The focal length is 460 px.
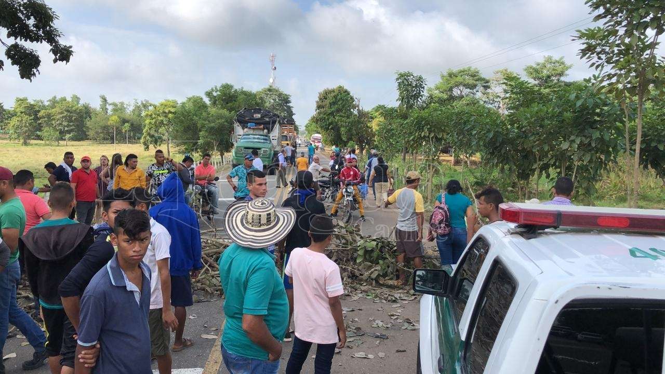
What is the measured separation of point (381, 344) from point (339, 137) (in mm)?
34299

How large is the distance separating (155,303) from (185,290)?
749mm

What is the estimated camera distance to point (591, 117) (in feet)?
24.1

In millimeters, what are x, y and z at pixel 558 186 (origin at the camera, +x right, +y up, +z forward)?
(2675, 3, 5477)

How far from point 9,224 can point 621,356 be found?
4.82 meters

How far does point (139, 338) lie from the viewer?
2633 mm

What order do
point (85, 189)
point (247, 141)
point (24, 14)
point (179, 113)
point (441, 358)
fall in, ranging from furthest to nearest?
point (179, 113) > point (247, 141) > point (24, 14) > point (85, 189) > point (441, 358)

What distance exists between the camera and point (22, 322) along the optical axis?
441cm

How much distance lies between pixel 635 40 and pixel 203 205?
950 cm

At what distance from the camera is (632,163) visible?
531 inches

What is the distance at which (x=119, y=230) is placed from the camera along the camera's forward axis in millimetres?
2627

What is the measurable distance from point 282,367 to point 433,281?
2.24 m

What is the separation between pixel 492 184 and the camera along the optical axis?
14.0 meters

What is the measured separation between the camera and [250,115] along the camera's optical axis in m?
31.0

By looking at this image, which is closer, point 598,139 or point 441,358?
point 441,358

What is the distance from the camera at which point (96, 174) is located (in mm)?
10430

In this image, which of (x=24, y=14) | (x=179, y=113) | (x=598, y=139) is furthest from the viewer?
(x=179, y=113)

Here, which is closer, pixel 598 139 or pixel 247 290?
pixel 247 290

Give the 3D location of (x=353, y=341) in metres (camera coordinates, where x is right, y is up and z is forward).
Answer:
(0.23, -1.76, 5.26)

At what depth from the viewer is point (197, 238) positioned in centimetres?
462

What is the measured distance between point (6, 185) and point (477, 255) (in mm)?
4370

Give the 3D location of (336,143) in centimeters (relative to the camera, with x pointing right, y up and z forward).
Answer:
(38, 376, 3962)
